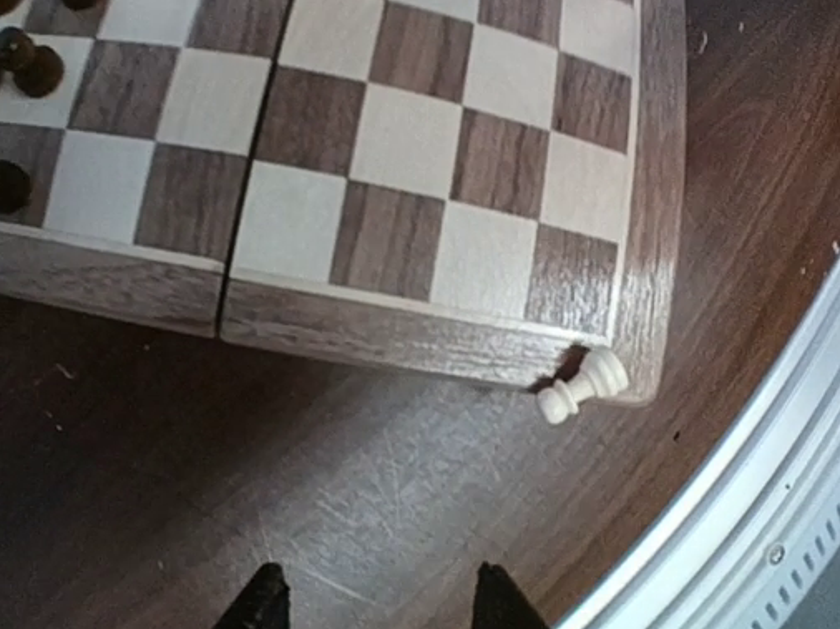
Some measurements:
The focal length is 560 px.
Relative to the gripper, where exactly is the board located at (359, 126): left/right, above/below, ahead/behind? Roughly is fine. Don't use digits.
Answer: left by seven millimetres, up by sixty-eight millimetres and forward by one hundred one millimetres
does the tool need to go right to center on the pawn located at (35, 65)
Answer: no
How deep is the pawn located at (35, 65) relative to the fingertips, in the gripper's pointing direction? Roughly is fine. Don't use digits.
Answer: eighty-five millimetres
